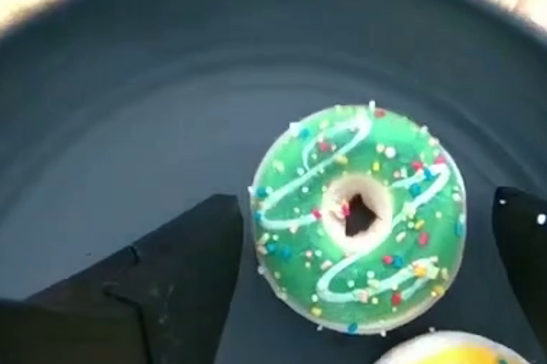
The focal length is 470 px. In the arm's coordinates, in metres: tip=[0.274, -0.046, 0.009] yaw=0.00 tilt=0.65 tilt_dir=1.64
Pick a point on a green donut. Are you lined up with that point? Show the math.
Green donut: pixel (356, 217)
Going straight down, the gripper lands at: (370, 206)
Error right in the picture ≈ -0.003 m
Error up in the picture ≈ -0.002 m
Picture right, in the arm's axes = (cos(yaw), sin(yaw)) = (cos(0.00), sin(0.00)) = (1.000, 0.000)
Picture up, in the arm's axes = (-sin(yaw), cos(yaw)) = (0.000, 1.000)
Move = error right · picture right + error up · picture up = -0.003 · (1.000, 0.000) + (-0.002) · (0.000, 1.000) = (-0.003, -0.002) m
New position = tip + move = (0.274, -0.046) + (-0.003, -0.002) = (0.271, -0.048) m
Distance to move = √((-0.003)² + (-0.002)²) = 0.004 m
Lined up (within 0.02 m)? 0.004 < 0.02, so yes
